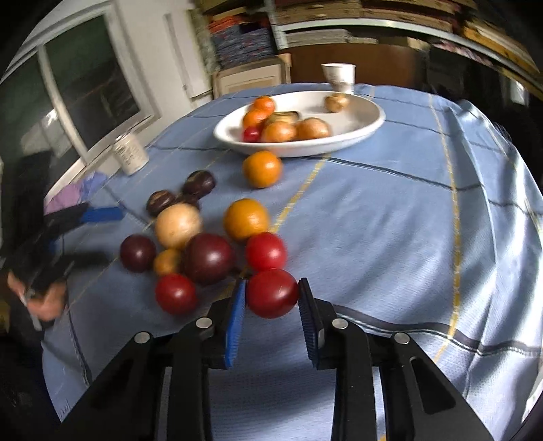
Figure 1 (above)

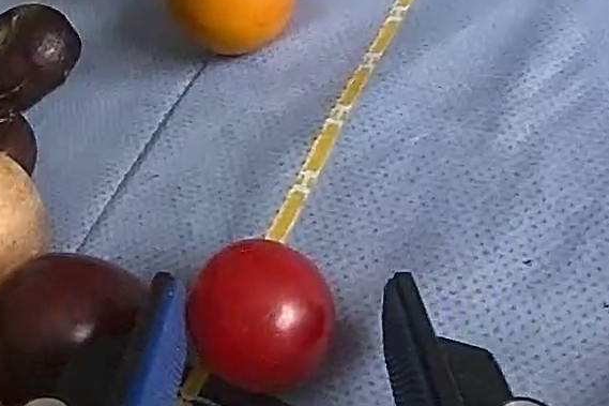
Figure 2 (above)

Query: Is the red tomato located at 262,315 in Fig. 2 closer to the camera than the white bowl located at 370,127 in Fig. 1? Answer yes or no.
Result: Yes.
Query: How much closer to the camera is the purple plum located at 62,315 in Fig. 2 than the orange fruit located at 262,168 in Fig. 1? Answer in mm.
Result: 76 millimeters.
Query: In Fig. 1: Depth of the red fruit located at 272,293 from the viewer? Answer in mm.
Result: 110 millimeters.
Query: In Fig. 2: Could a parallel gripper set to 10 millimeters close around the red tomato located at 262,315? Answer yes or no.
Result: No.
